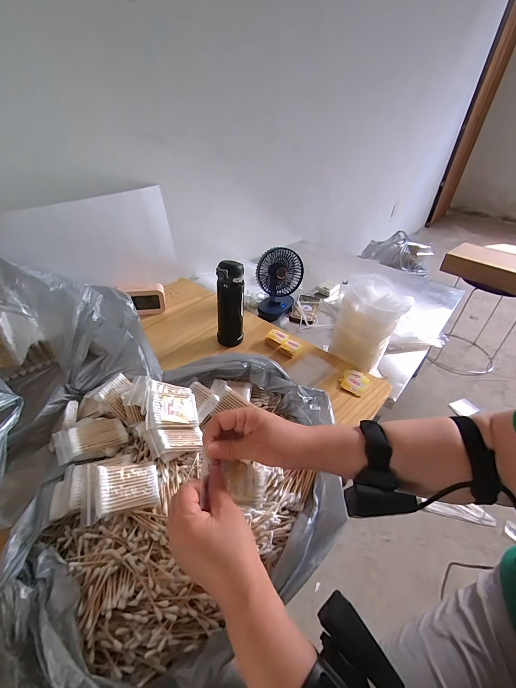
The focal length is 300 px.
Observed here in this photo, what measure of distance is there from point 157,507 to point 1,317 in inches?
16.89

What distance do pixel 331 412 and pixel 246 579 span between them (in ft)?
0.99

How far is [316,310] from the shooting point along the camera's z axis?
3.348ft

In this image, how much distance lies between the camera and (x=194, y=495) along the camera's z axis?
0.30m

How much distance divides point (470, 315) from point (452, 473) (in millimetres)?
2016

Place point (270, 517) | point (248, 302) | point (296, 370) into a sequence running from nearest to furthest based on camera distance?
point (270, 517) < point (296, 370) < point (248, 302)

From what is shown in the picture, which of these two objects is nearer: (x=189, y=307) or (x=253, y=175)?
(x=189, y=307)

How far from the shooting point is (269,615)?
0.24 m

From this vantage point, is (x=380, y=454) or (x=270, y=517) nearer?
(x=380, y=454)

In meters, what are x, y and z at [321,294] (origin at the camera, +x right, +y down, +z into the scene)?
(0.239, -0.188, 1.121)

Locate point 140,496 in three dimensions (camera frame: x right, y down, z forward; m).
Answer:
(-0.149, 0.194, 0.377)

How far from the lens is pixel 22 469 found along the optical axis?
18.63 inches

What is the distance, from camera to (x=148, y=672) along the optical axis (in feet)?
0.97

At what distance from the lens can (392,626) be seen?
744mm

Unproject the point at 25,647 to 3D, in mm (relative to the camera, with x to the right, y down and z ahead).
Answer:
(-220, 287, 281)

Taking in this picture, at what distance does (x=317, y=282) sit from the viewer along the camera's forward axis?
1.45 metres

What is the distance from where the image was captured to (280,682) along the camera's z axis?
8.38 inches

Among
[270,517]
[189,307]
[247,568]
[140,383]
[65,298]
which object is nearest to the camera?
[247,568]

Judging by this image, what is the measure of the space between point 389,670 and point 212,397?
36.0 centimetres

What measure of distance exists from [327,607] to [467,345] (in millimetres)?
1769

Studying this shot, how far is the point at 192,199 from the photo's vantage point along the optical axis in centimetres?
111.3

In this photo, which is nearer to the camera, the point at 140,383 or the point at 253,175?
the point at 140,383

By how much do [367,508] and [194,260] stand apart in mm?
1197
